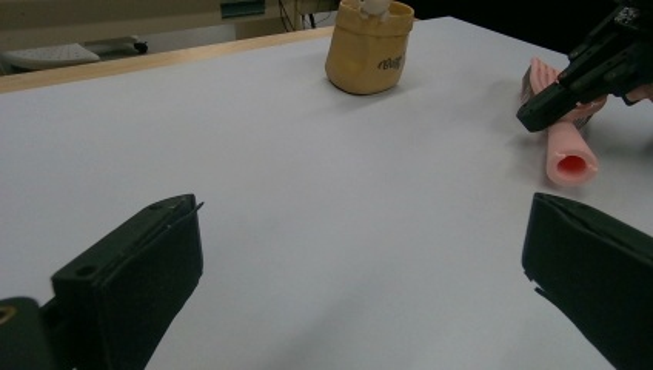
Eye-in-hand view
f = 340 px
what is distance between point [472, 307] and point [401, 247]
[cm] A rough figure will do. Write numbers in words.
Five centimetres

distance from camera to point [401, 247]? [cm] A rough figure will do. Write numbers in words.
Twenty centimetres

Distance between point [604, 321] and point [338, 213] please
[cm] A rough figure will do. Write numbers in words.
Fifteen centimetres

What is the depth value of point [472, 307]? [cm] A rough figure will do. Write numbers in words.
Seventeen centimetres

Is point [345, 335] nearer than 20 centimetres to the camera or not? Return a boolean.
True

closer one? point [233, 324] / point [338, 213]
Point [233, 324]

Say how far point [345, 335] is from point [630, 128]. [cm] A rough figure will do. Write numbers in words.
Thirty-nine centimetres

